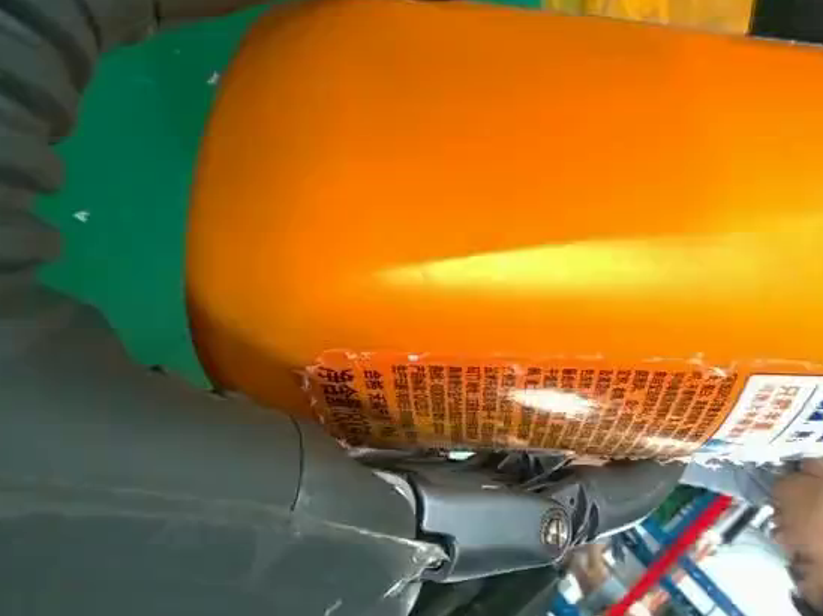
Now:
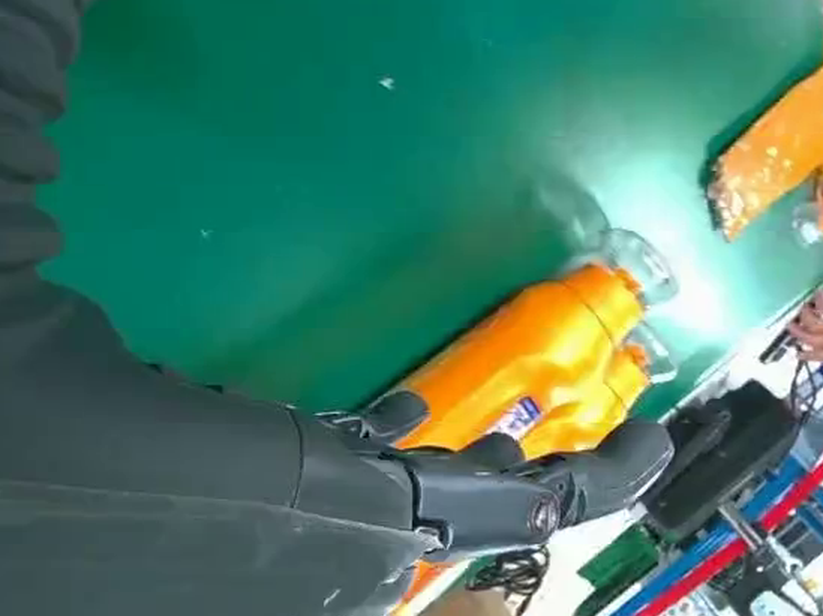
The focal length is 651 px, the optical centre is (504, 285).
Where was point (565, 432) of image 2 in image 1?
hidden
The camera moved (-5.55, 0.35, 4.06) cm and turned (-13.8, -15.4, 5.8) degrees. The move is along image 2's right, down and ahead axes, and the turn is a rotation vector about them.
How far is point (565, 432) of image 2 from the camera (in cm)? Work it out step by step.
Same point in image 1: hidden, so can't triangulate
Estimated depth ≈ 46.6 cm
